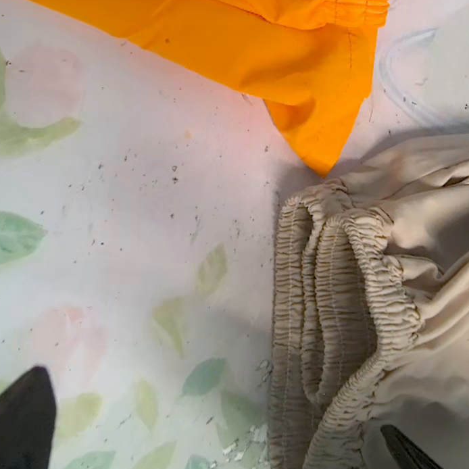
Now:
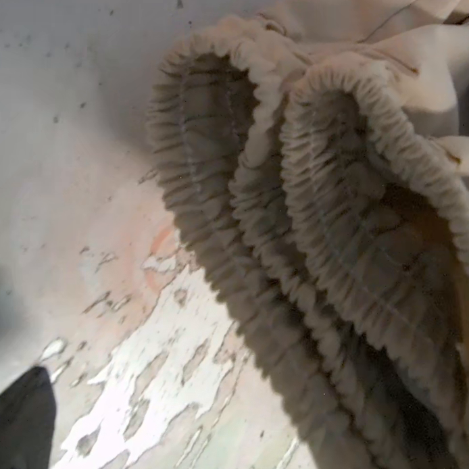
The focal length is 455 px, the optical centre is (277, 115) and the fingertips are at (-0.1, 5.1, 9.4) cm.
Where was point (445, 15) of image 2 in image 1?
[441, 183]
